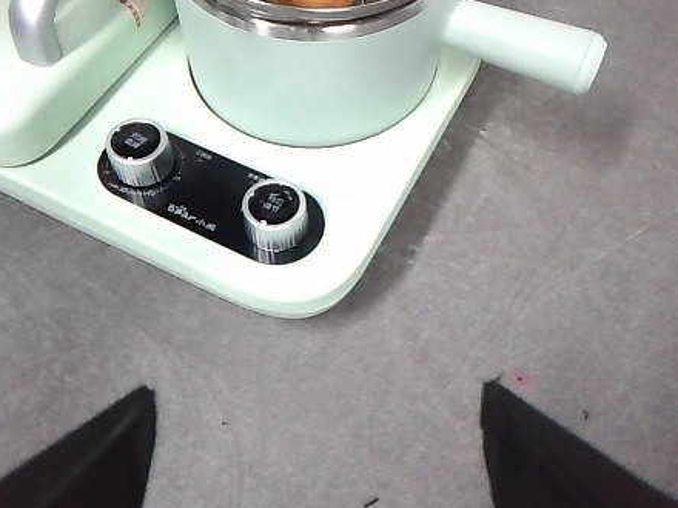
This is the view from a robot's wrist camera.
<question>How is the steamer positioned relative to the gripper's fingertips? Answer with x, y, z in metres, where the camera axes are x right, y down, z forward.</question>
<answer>(0.001, -0.120, 0.212)</answer>
